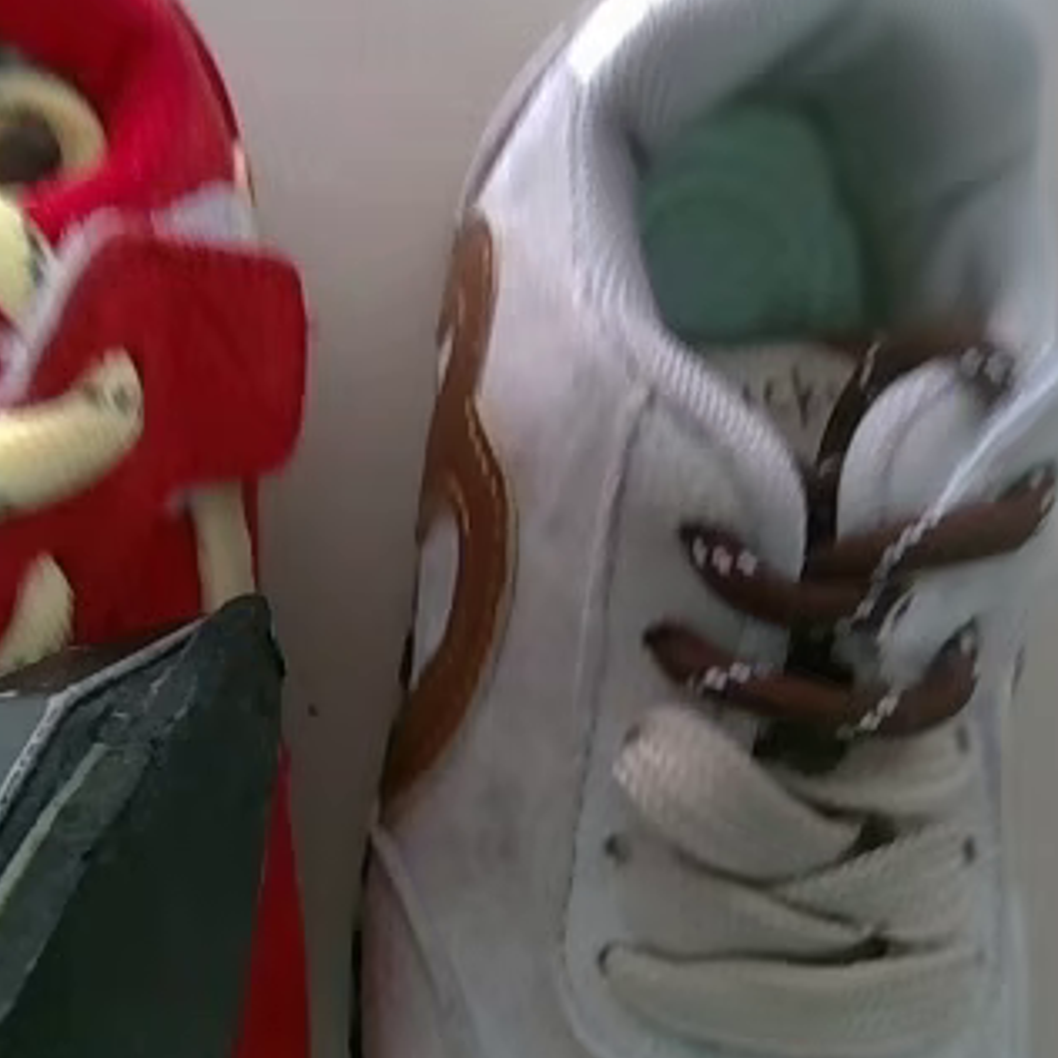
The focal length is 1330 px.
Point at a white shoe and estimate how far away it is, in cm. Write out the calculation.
Position in the image: (694, 959)
Endpoints: (418, 608), (1016, 653)
Apparent span = √((1016 − 418)² + (653 − 608)²) = 600 px
Physical span ≈ 6.1 cm
Depth = focal length × physical span / apparent span = 1330 × 6.1 / 600 = 13.5 cm
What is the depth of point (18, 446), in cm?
9.7
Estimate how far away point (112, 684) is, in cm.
7.9
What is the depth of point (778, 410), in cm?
13.3
